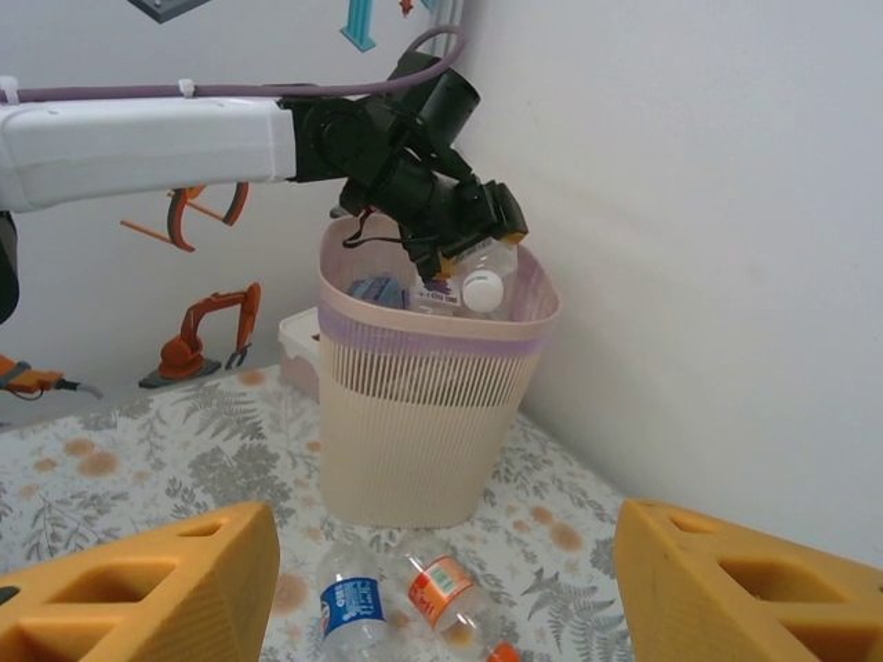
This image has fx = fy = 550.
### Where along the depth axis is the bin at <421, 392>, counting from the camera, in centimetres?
52.1 centimetres

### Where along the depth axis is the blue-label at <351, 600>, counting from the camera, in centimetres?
49.0 centimetres

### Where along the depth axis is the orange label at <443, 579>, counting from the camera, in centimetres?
52.5 centimetres

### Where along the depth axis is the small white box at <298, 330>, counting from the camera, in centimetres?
81.2 centimetres

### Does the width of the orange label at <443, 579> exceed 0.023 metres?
Yes

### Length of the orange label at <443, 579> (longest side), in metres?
0.057 metres

